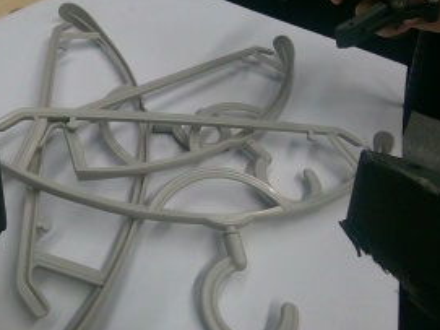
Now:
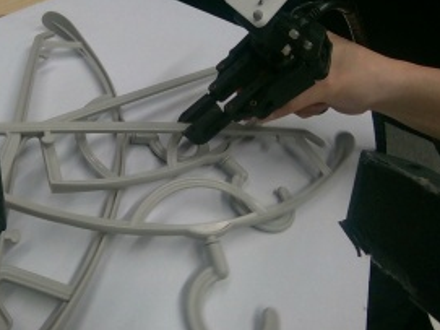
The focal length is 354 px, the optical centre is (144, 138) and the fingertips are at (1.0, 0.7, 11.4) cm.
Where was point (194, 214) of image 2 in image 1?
[215, 204]
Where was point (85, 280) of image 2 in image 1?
[117, 266]
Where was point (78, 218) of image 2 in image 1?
[107, 202]
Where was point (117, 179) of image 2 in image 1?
[141, 165]
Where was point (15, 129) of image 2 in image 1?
[42, 113]
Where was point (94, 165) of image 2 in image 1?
[117, 151]
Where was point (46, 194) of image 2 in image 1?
[73, 180]
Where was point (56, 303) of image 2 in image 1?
[90, 288]
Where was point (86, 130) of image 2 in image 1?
[109, 118]
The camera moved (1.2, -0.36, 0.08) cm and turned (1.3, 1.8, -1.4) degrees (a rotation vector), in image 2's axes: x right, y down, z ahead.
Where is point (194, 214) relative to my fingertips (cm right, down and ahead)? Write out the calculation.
Match in image 1: (215, 204)
Lens distortion: small
Without the rotation = (215, 204) rotated by (-1.3, -1.8, 1.4) degrees = (202, 214)
Disparity in x = 202 - 194 = 8 px, too small to triangulate
Depth by eye ≈ 30.4 cm
Right of the camera = (x - centre x) * depth / focal length = (194 - 144) * 30.4 / 354 = 4.3 cm
Down from the camera = (y - centre y) * depth / focal length = (214 - 138) * 30.4 / 354 = 6.5 cm
From the fingertips = (right, down, depth) - fingertips = (4.3, 6.5, 30.4) - (1.0, 0.7, 11.4) = (3.3, 5.8, 19.0) cm
Would closing now pinch that exact spot? no
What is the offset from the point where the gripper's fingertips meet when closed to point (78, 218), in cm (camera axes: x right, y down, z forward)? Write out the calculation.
Match in image 1: (107, 202)
Lens distortion: small
Without the rotation = (107, 202) rotated by (-1.3, -1.8, 1.4) degrees = (94, 210)
Disparity in x = 94 - 78 = 16 px
Pixels from centre = 94 - 144 = -50 px
Depth = (focal length * move right - pixels from centre * move ahead) / disparity = (354 * 1.2 - (-50) * 0.08) / 16 = (424.8 - (-4)) / 16 = 428.8 / 16 = 26.8 cm
Right of the camera = (x - centre x) * depth / focal length = (78 - 144) * 26.8 / 354 = -5.0 cm
Down from the camera = (y - centre y) * depth / focal length = (218 - 138) * 26.8 / 354 = 6.1 cm
From the fingertips = (right, down, depth) - fingertips = (-5.0, 6.1, 26.8) - (1.0, 0.7, 11.4) = (-6.0, 5.4, 15.4) cm
Would closing now pinch that exact spot? no
